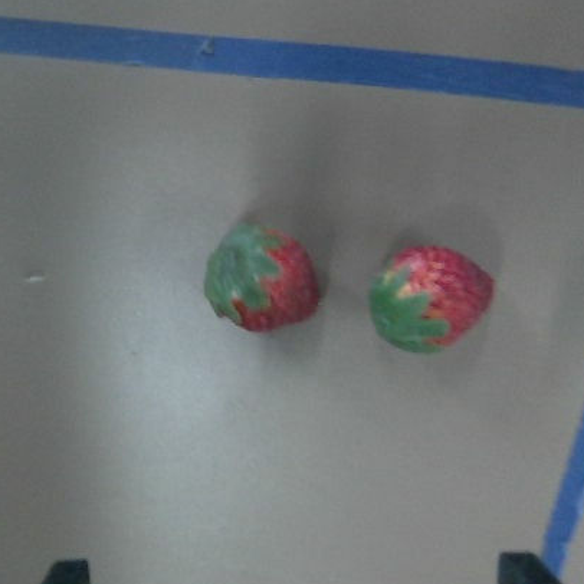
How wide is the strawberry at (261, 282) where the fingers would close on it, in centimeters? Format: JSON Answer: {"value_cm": 3.5}
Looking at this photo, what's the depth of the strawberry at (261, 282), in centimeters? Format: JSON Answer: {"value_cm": 18.2}
